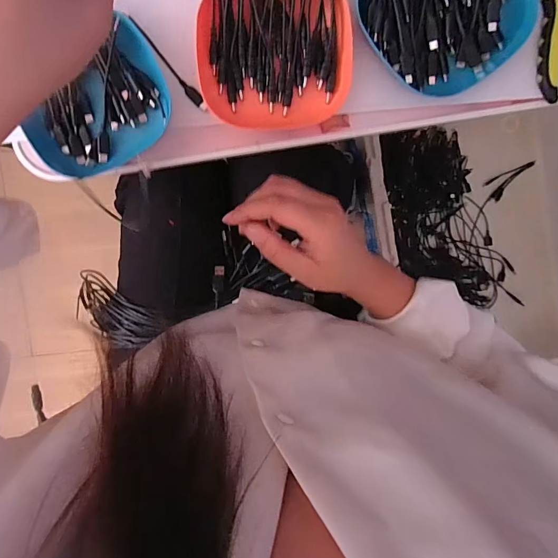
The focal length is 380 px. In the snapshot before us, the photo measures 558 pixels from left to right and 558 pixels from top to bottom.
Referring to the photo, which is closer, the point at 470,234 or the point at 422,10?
the point at 422,10

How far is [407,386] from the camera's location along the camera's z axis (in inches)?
10.76

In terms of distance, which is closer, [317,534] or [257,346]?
[317,534]

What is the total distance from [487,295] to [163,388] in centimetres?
84.8

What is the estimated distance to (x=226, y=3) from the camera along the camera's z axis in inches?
12.23

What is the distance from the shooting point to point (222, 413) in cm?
23.5

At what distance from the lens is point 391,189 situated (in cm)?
75.6

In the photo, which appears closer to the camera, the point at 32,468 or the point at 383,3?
the point at 32,468

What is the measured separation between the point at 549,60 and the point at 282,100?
0.252m

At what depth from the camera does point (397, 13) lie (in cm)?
31.8

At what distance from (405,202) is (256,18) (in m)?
0.539

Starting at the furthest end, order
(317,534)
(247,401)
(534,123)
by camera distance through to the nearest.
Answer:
(534,123)
(247,401)
(317,534)

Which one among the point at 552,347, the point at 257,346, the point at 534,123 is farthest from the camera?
the point at 552,347

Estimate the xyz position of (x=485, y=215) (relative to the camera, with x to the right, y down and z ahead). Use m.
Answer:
(0.458, -0.150, 0.877)

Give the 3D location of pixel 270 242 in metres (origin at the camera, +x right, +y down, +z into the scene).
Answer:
(-0.008, -0.031, 0.304)

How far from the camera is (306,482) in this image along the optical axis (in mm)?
211

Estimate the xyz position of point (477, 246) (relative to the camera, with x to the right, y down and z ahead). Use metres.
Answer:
(0.439, -0.082, 0.888)

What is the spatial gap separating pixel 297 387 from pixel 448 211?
0.716 meters

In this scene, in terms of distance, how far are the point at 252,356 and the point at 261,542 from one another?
0.379ft

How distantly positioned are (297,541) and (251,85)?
34.1 centimetres

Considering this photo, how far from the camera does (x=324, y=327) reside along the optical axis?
0.325m

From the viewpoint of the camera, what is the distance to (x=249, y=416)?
0.796 feet

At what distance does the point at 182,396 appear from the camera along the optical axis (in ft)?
0.817
